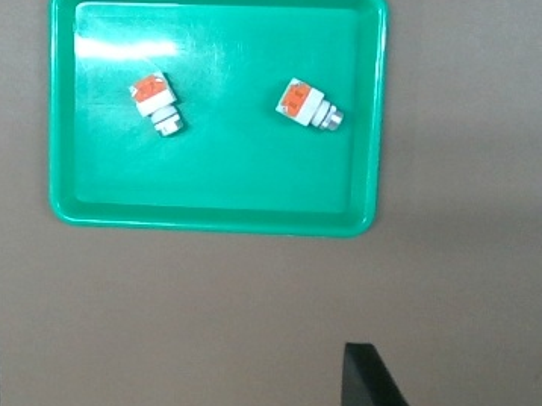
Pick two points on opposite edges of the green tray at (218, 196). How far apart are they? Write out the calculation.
Actual size ≈ 34.0 cm
Edges: (48, 104), (383, 111)
Size in pixels = √((383 - 48)² + (111 - 104)²) = 335 px
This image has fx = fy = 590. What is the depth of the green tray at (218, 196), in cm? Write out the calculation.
Distance = focal length × actual size / size in pixels = 590 × 34.0 / 335 = 59.9 cm
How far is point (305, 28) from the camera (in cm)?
60.2
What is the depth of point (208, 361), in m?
0.65
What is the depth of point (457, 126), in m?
0.61
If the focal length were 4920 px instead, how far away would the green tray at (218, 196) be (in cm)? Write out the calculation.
Distance = focal length × actual size / size in pixels = 4920 × 34.0 / 335 = 499.3 cm
